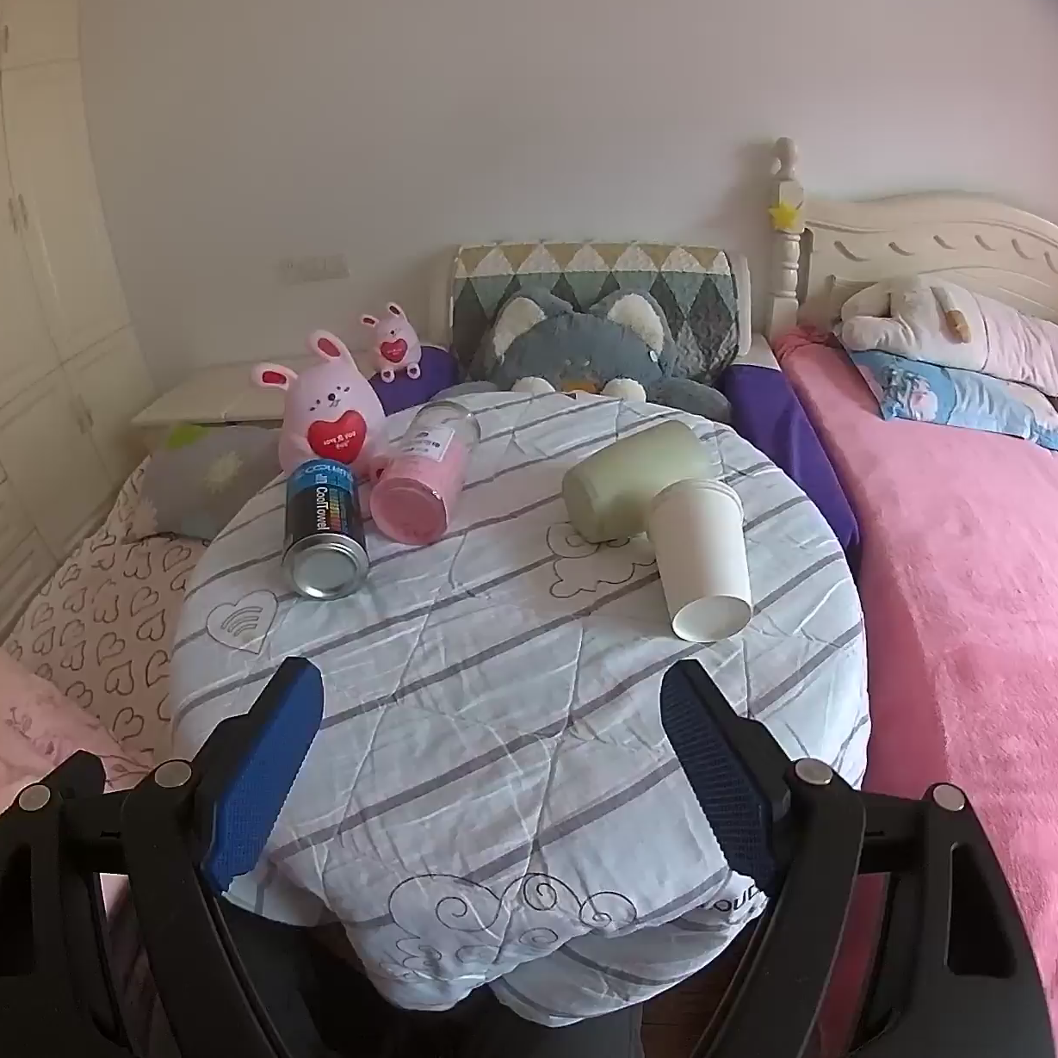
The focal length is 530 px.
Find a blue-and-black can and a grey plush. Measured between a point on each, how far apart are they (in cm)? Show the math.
Blue-and-black can: at (324, 527), depth ≈ 36.8 cm
Grey plush: at (568, 349), depth ≈ 102.7 cm
Offset in the image plane ≈ 45.8 cm
Depth offset = 102.7 - 36.8 = 65.9 cm
Total distance = √(offset in the image plane² + depth offset²) = √(45.8² + 65.9²) = 80.3 cm
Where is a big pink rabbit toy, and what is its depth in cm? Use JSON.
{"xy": [334, 414], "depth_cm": 47.7}
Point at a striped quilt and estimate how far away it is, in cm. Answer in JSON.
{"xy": [491, 811], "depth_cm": 25.3}
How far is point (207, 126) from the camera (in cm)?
114.7
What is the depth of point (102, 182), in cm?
129.3
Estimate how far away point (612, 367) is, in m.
1.013
